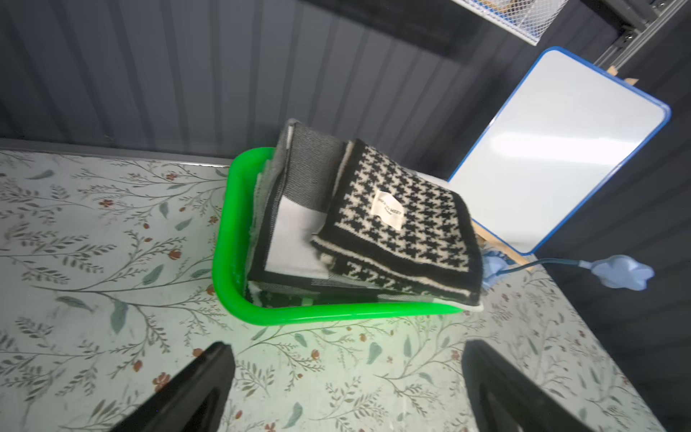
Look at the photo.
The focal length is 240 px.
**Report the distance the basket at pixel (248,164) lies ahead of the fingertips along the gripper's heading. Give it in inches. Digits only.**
11.7

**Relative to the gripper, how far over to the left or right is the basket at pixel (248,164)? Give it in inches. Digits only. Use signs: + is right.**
-5.8

